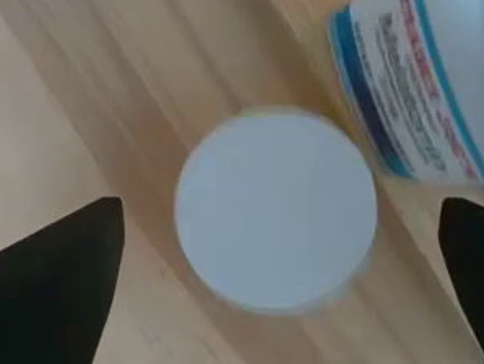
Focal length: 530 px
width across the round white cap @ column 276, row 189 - 44 millimeters
